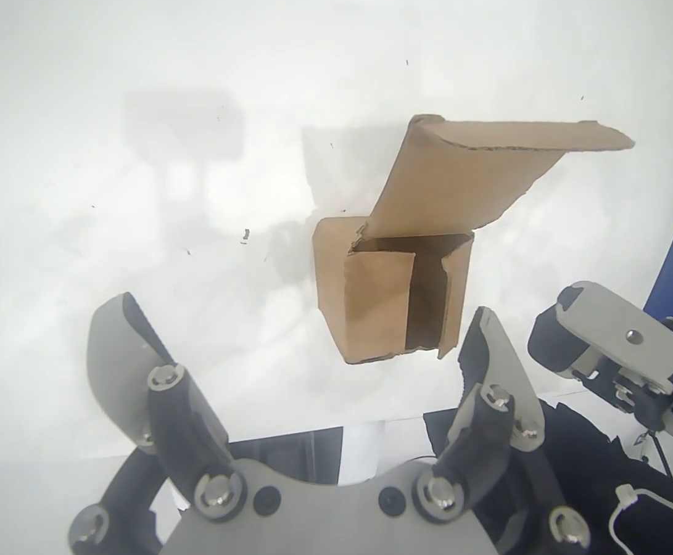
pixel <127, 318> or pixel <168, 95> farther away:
pixel <168, 95>
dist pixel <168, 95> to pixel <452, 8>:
206 millimeters
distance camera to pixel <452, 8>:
210 millimeters
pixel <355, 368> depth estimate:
294 millimeters
